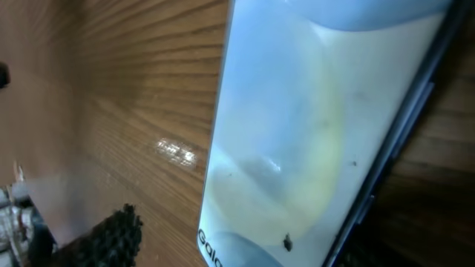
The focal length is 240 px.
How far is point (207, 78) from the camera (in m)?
0.126
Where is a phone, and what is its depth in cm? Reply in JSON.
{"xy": [330, 61], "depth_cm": 7.6}
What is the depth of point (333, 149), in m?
0.081
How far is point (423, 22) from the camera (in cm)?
6.0
